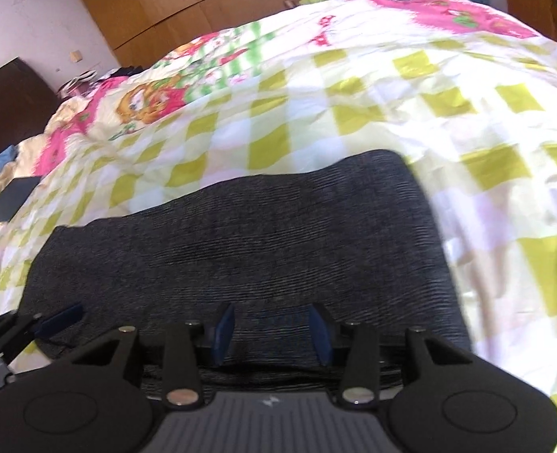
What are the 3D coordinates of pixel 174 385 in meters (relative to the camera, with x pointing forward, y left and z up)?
(0.057, 0.023, -0.036)

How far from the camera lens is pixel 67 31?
1436 mm

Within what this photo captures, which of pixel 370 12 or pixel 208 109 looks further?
pixel 370 12

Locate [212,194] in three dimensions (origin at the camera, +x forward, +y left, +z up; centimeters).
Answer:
(27.4, 6.2, 3.0)

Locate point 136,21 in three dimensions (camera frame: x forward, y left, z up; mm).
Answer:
(1766, 1102, 1637)

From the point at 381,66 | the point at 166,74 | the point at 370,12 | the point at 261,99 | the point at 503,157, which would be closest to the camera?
the point at 503,157

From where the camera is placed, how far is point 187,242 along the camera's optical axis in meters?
0.252

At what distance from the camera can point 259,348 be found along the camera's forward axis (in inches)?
6.67

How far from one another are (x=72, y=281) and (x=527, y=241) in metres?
0.398

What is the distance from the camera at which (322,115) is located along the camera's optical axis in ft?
1.079

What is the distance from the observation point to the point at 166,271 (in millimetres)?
241

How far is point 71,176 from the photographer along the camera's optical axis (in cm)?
55.6

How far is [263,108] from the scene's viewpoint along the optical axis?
402 millimetres

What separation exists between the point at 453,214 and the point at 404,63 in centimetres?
28.4

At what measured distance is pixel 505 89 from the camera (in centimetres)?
25.9

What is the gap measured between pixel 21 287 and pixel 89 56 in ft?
7.194

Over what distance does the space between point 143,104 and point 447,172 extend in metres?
0.759

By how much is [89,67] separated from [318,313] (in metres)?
2.473

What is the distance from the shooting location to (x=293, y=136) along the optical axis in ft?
1.071

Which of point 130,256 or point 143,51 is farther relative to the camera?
point 143,51

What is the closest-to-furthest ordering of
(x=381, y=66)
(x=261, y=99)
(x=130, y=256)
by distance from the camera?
(x=130, y=256)
(x=381, y=66)
(x=261, y=99)

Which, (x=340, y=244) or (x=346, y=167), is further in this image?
(x=346, y=167)

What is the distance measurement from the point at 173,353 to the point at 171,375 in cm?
1.1
